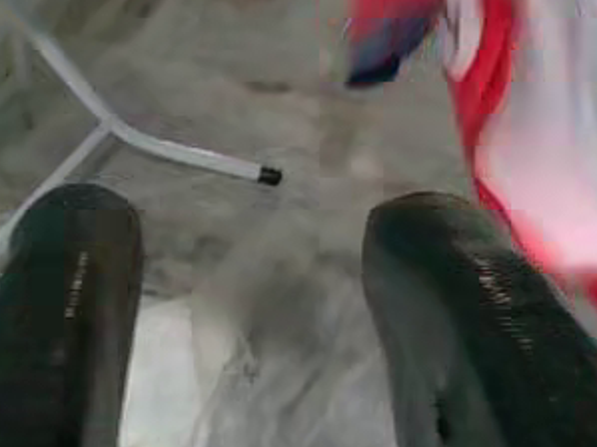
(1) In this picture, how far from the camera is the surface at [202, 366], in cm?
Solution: 97.9 cm
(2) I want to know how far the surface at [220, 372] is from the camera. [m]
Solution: 0.972 m
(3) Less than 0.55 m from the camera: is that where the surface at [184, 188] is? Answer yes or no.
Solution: No
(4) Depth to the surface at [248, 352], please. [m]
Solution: 0.982 m
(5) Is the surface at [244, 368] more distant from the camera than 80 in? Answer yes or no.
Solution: No
